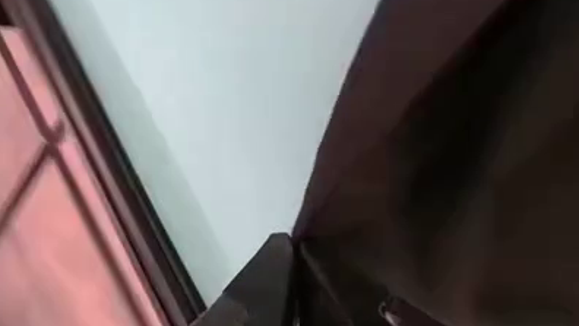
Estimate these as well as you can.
**Can you see whether the spot at x=220, y=84 or the spot at x=117, y=100 is farther from the camera?**
spot at x=117, y=100

**What's the z-distance of the mat at x=202, y=54 from the camera? [millimetres]**
202

**Any idea how far the mat at x=202, y=54 is from the spot at x=220, y=84? [millimetres]**
16

**What's the distance to the spot at x=250, y=205 from the camera position? [millimetres]**
200

**dist the spot at x=8, y=2 to the spot at x=107, y=85? [millimetres]**
90

